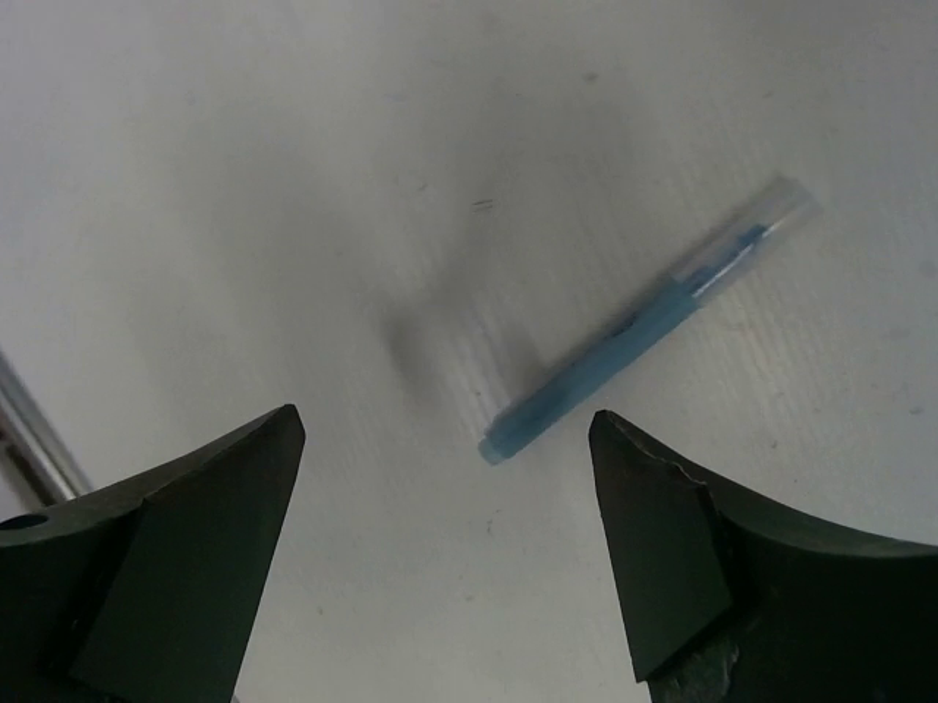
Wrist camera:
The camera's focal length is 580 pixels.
In the gripper's forward direction, the gap from the tips to the blue pen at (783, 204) measures 5 centimeters.
To bring the tool in line with the blue pen, nudge it right.
